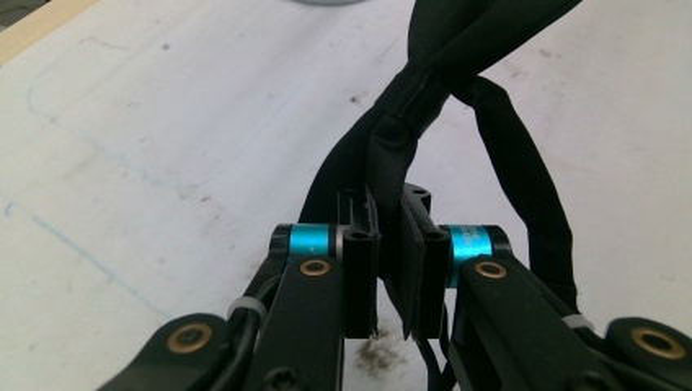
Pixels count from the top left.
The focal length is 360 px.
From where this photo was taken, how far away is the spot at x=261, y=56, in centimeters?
26.3 cm from the camera.
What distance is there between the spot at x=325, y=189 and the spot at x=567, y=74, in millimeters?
Approximately 236 mm.
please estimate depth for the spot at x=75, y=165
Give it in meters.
0.222 m, roughly.
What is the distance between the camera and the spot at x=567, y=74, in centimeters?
The camera is 24.7 cm from the spot at x=567, y=74.
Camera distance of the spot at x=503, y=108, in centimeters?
Maybe 8.5 cm.
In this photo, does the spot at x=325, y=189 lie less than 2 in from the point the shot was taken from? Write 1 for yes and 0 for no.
0
